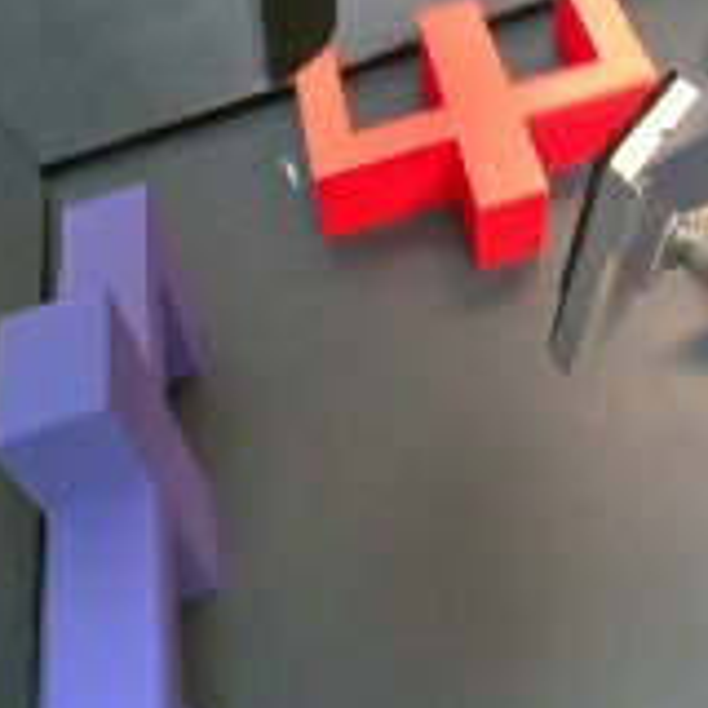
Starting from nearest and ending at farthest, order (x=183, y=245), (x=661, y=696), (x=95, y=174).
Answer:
(x=661, y=696) < (x=183, y=245) < (x=95, y=174)

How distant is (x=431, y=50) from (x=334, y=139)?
0.06 meters

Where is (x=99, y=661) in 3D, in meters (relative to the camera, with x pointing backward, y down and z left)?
(-0.182, 0.059, 0.065)

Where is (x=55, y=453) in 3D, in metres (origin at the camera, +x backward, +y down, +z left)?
(-0.182, 0.019, 0.077)

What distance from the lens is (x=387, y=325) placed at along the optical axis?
0.30m

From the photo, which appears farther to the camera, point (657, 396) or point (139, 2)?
point (139, 2)

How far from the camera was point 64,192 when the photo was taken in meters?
0.35

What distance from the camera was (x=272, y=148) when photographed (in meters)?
0.35

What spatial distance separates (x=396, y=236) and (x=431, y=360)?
0.05 meters

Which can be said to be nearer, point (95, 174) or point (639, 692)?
point (639, 692)

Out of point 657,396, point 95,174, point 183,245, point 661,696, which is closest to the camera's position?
point 661,696

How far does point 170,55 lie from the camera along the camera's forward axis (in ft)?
1.15

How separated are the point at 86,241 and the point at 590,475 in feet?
0.63

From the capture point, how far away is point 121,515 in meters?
0.20

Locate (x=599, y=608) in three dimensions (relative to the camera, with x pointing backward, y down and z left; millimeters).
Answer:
(-237, 65, -84)

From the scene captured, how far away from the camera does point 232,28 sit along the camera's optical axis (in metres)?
0.35

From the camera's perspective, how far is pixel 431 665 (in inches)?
9.32

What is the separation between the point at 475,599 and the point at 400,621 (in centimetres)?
2.7

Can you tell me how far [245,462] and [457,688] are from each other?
10.3cm

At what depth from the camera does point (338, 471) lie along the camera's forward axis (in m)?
0.27

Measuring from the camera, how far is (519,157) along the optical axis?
28.6 cm

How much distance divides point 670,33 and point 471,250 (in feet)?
0.50

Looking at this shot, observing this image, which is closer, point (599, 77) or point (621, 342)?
point (621, 342)
